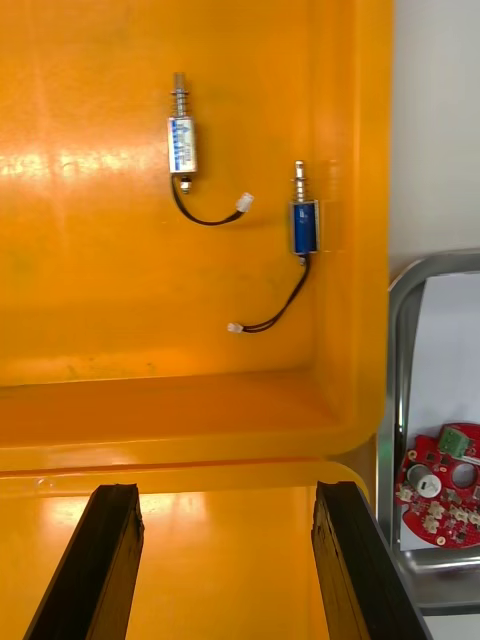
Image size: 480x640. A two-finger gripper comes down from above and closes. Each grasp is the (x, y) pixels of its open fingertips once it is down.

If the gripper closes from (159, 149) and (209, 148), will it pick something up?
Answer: Yes

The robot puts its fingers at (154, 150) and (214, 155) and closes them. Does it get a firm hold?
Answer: Yes

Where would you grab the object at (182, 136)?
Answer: [[152, 135], [215, 134]]

